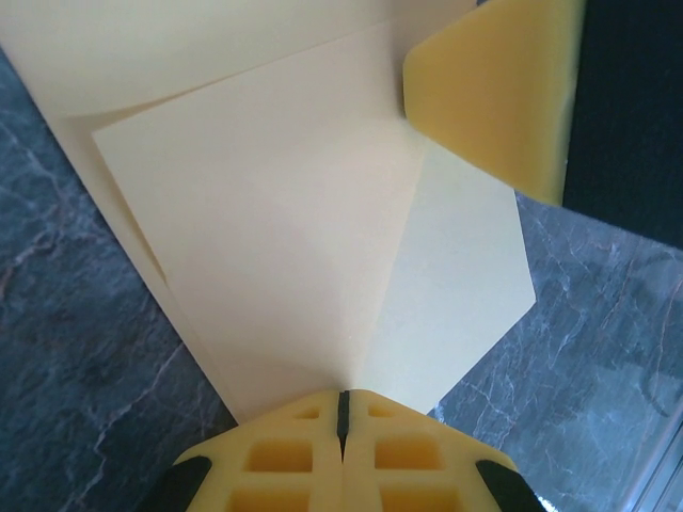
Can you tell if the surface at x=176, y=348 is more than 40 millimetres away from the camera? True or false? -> true
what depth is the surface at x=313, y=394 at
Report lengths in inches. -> 3.5
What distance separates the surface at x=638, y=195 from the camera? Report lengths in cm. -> 6.1
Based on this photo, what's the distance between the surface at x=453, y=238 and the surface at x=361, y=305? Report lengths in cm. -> 3.2
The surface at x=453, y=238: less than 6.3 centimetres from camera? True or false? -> false
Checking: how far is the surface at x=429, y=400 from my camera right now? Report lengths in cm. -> 11.3
